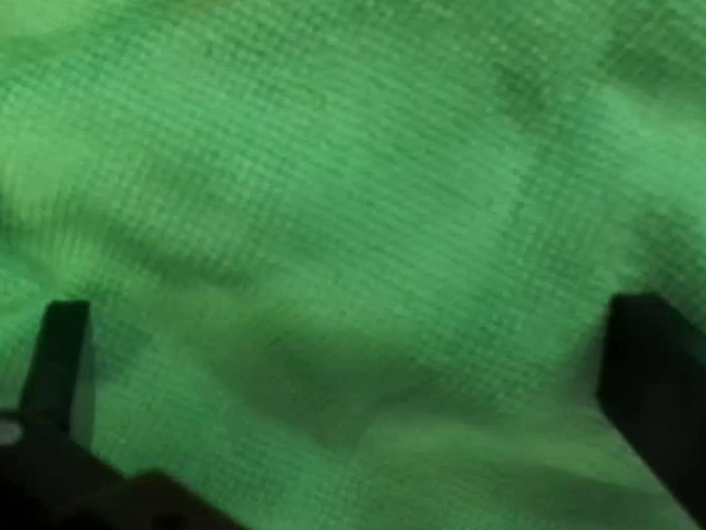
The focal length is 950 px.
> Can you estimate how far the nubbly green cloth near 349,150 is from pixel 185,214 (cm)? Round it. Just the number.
3
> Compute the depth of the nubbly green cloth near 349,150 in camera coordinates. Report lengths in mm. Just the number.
151
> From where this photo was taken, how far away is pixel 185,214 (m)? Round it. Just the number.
0.15
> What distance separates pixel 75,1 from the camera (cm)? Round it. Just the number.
14
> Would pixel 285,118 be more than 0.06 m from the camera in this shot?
yes
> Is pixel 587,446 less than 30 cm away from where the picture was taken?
yes
